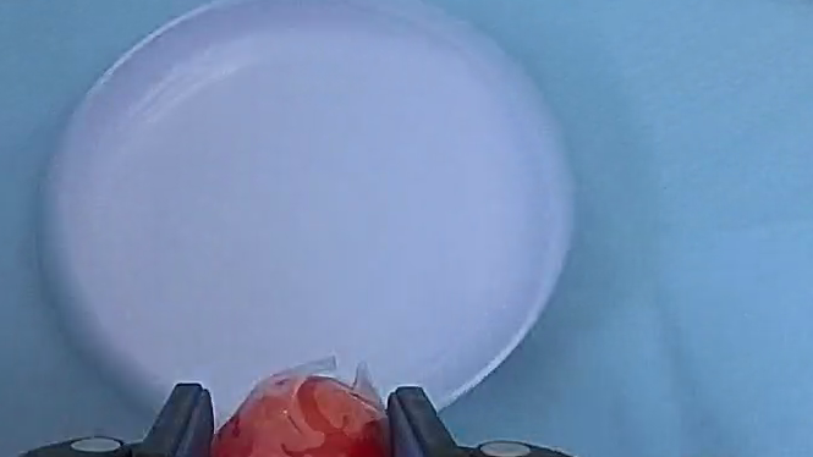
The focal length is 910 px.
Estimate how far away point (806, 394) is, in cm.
32.7
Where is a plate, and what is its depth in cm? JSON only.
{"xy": [305, 179], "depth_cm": 37.4}
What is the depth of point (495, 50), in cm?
41.5
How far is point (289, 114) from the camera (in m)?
0.388
